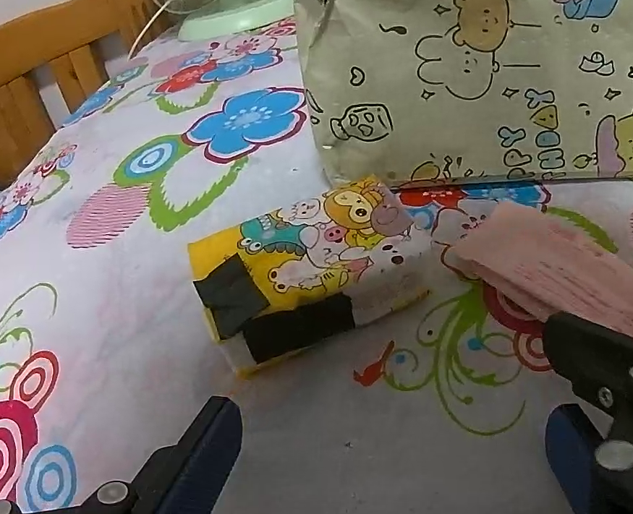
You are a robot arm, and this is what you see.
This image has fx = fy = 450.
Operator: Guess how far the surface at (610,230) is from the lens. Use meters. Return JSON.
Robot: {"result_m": 0.153}
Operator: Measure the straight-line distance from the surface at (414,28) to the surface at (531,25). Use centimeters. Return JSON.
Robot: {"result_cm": 4.1}
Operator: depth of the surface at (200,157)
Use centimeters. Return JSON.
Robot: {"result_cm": 25.5}
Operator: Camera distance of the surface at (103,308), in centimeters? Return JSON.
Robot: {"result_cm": 18.0}
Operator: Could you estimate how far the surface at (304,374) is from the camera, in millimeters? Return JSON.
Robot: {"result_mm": 138}
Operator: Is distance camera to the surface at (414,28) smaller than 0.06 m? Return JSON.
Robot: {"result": false}
